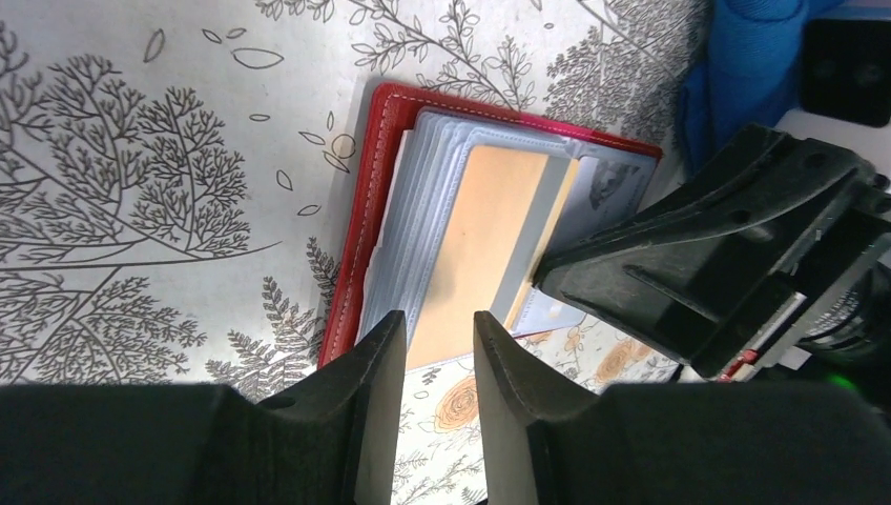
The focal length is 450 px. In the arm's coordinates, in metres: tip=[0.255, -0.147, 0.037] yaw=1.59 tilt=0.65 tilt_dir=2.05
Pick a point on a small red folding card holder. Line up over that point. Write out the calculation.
Small red folding card holder: at (400, 100)
Where the gripper would land: (422, 296)
Error right in the picture ≈ 0.002 m
Error up in the picture ≈ 0.063 m
Picture right, in the arm's axes = (cos(yaw), sin(yaw)) = (cos(1.59), sin(1.59)) = (-0.019, 1.000)
Picture up, in the arm's axes = (-sin(yaw), cos(yaw)) = (-1.000, -0.019)
Move = error right × picture right + error up × picture up = 0.002 × (-0.019, 1.000) + 0.063 × (-1.000, -0.019) = (-0.063, 0.001) m
Goal = tip + move = (0.255, -0.147) + (-0.063, 0.001) = (0.192, -0.146) m
Distance to move = √((-0.063)² + 0.001²) = 0.063 m
Already lined up (within 0.02 m)? 0.063 ≥ 0.02, so no
